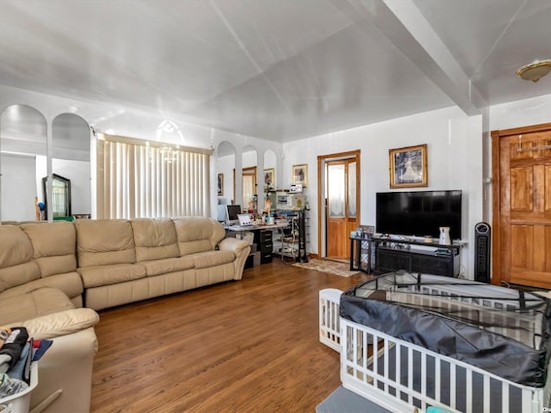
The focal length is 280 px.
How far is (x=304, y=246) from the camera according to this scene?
581 cm

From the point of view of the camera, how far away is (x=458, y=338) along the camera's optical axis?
53.3 inches

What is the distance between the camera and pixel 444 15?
84.7 inches

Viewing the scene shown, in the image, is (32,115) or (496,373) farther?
(32,115)

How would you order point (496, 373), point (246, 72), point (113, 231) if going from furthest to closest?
point (113, 231) > point (246, 72) > point (496, 373)

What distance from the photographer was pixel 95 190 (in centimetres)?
398

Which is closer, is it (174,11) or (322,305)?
(174,11)

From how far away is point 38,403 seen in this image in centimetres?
121

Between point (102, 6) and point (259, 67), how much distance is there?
1.41 m

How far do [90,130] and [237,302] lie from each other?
3.17 m

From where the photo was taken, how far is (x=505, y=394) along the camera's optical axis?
4.12ft

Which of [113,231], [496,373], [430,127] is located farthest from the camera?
[430,127]

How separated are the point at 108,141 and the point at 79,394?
3626mm

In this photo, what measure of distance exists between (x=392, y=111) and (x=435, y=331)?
382cm

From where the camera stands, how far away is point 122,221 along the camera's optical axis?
379cm

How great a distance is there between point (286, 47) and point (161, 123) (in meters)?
2.93

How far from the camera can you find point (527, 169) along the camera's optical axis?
3.95 metres

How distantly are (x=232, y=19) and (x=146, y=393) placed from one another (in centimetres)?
266

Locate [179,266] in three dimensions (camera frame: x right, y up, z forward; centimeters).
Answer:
(-126, -78, 365)

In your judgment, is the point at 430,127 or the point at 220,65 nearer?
the point at 220,65

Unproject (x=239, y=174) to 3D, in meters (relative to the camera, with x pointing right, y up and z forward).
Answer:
(-0.76, 0.64, 5.76)

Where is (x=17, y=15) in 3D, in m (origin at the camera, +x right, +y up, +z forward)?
(-1.90, 1.41, 2.02)

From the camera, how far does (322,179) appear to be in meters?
6.02
